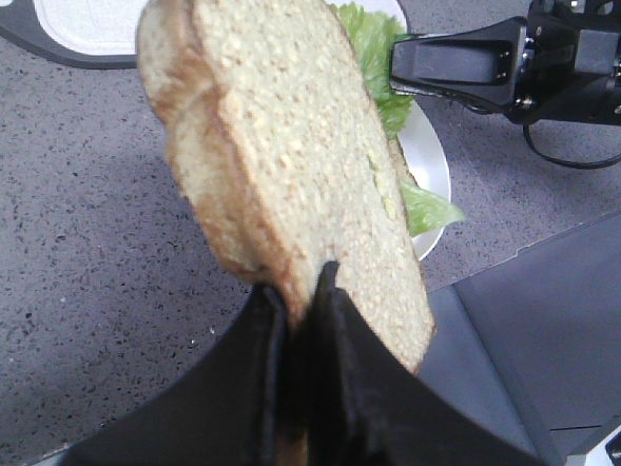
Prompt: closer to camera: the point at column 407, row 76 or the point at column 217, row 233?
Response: the point at column 217, row 233

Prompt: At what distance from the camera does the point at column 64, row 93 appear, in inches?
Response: 11.8 in

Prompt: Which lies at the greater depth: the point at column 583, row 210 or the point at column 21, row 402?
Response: the point at column 583, row 210

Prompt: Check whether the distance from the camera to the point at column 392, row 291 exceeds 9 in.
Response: no

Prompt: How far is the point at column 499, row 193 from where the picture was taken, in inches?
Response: 17.2 in

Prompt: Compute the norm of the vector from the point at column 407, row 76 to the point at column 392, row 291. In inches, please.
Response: 7.7 in

